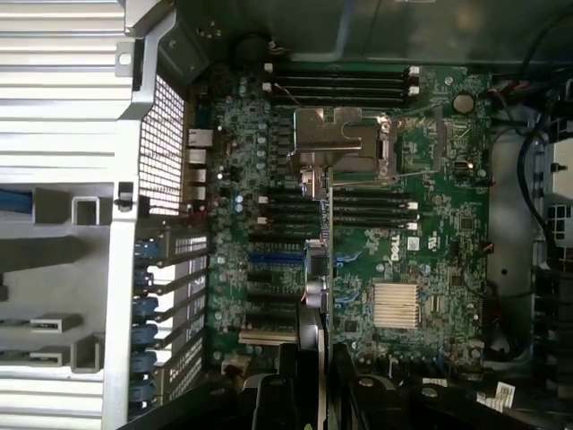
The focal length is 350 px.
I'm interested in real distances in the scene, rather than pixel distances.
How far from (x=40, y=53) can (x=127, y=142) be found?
29.9 centimetres

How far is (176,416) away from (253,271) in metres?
0.28

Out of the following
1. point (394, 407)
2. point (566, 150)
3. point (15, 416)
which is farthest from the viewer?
point (15, 416)

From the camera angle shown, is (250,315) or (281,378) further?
(250,315)

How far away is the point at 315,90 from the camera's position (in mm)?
365

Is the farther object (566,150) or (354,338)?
(354,338)

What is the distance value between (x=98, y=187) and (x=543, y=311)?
457 mm

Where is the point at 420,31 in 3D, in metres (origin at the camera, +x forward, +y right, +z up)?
(0.309, 0.119, 0.166)

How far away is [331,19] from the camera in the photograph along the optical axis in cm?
29.9

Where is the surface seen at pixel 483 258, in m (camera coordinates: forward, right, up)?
(0.354, 0.200, -0.040)

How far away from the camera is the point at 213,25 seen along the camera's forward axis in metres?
0.31

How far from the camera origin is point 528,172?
0.35 metres

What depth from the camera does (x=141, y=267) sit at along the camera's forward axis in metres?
0.25

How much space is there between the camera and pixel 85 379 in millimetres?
390

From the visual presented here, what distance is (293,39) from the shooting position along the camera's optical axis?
33.4 centimetres

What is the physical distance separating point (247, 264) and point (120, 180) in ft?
0.57

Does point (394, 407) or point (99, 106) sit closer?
point (394, 407)

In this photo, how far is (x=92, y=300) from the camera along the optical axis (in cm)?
38.8

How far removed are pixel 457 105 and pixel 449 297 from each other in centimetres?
19.5

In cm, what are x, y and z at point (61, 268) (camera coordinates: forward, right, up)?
(39.1, -25.1, -5.5)

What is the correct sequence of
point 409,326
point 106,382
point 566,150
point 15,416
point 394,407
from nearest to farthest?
point 394,407 → point 106,382 → point 566,150 → point 409,326 → point 15,416

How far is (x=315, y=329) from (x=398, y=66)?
320 mm

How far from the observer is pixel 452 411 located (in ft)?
0.29
